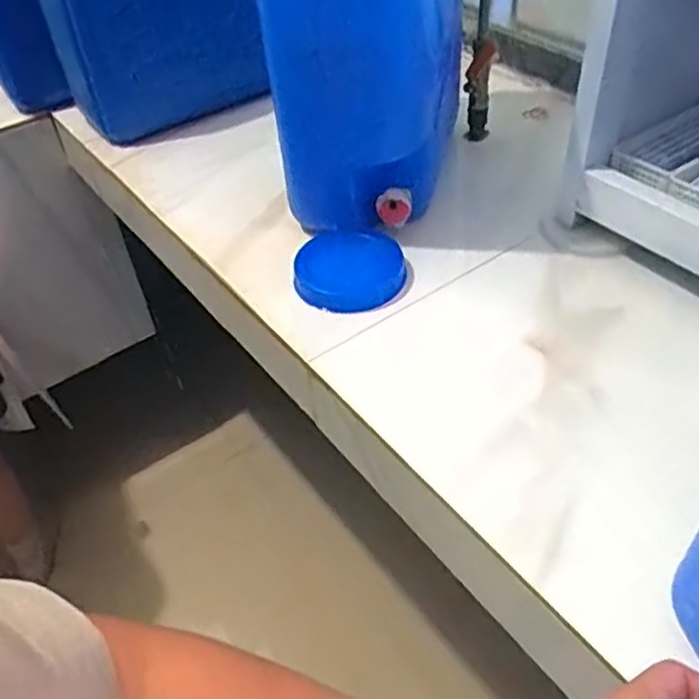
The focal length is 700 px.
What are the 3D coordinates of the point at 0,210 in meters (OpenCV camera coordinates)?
(-0.599, -0.239, 1.207)

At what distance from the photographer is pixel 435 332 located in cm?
69.8

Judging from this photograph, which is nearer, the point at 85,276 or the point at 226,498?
the point at 85,276

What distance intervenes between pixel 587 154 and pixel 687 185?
10.4 centimetres

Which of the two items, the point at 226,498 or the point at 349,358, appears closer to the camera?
the point at 349,358

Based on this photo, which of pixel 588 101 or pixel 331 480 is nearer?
pixel 588 101

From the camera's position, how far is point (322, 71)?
72.1 centimetres

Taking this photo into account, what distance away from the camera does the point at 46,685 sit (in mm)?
257

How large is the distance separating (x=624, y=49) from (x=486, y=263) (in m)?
0.25

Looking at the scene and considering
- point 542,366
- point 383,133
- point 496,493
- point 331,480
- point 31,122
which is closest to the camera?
point 496,493

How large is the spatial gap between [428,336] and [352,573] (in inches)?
44.26

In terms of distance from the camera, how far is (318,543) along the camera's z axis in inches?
66.99

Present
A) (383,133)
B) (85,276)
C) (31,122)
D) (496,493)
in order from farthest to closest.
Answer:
(85,276)
(31,122)
(383,133)
(496,493)

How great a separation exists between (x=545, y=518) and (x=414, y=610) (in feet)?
3.84

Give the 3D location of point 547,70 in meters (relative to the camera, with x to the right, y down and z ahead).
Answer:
(0.320, -0.451, 1.135)

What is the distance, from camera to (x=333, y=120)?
756 mm

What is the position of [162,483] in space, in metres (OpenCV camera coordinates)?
(-0.442, 0.318, 1.665)

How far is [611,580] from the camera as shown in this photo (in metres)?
0.52

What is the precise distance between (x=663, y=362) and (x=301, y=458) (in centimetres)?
115.7

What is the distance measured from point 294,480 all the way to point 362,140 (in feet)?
3.65

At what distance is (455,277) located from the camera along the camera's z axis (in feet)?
2.51

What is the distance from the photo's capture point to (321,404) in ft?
2.35

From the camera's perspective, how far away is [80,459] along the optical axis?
5.117ft
